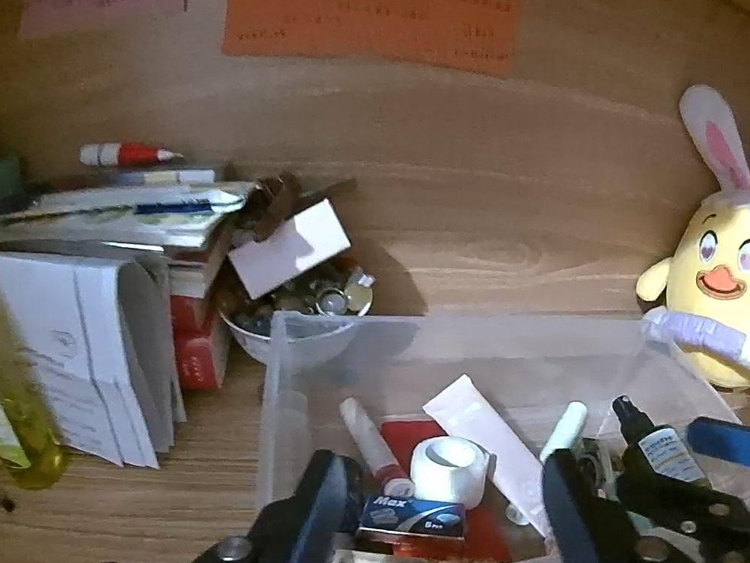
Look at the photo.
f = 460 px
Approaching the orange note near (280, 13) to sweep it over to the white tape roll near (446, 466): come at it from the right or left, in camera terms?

left

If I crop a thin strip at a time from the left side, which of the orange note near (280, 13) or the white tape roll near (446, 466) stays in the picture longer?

the white tape roll

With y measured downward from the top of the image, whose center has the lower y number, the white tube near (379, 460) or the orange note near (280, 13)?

the orange note

